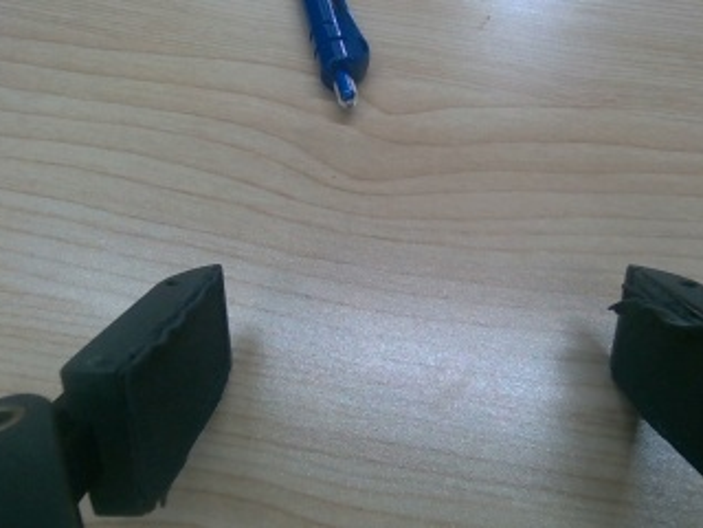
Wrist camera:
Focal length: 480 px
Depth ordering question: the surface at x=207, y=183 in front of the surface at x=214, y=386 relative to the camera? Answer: Nope.
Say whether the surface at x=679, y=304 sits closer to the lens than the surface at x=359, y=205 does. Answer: Yep.
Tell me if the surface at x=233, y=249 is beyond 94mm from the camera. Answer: Yep.
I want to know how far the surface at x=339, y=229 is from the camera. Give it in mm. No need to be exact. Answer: It's 119mm away.
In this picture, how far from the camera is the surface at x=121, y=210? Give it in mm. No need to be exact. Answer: 126mm.
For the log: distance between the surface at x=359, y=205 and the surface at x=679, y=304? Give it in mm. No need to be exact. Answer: Around 74mm.
